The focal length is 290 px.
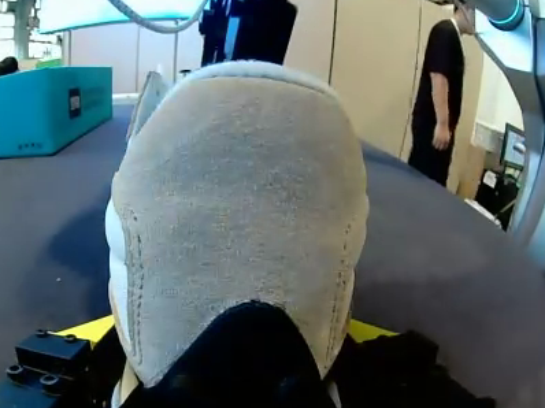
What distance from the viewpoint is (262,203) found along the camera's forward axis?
0.062 meters

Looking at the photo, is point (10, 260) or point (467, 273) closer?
point (10, 260)

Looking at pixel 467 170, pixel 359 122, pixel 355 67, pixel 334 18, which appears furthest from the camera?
pixel 467 170

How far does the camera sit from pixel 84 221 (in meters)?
0.208

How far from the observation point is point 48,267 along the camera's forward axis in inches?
5.83

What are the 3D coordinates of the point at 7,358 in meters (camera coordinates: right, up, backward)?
(-0.126, -0.078, -0.081)

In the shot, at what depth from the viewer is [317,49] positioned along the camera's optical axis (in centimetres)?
199.9

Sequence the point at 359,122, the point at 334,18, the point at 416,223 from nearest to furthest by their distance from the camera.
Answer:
the point at 416,223 < the point at 334,18 < the point at 359,122

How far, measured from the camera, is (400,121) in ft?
7.619

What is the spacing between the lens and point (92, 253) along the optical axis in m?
0.173

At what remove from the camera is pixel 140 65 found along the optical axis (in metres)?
2.013

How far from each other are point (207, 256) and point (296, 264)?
2.1cm

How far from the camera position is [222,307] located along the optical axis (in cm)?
6.3

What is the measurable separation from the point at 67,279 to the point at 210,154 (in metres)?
0.154

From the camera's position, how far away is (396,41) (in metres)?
2.010

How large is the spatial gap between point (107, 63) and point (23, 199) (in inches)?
93.59

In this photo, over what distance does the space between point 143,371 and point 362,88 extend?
245.1 cm

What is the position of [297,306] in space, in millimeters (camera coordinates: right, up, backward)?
(7, -25, -68)

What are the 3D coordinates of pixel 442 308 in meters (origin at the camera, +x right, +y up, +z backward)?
(0.124, -0.072, -0.171)

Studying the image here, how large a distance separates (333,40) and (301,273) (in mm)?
2356

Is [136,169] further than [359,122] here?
No

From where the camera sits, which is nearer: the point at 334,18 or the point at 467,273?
the point at 467,273

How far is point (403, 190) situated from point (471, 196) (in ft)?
8.811
